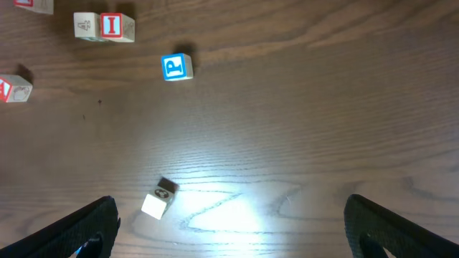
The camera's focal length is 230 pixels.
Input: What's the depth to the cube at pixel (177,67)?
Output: ~28.6 centimeters
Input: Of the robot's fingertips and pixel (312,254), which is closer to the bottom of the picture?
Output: Pixel (312,254)
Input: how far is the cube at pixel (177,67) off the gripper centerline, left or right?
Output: Left by 6.3 centimeters
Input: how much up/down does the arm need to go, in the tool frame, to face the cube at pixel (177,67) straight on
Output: Up by 2.0 centimeters
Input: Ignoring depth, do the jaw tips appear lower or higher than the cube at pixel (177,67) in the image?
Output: Lower
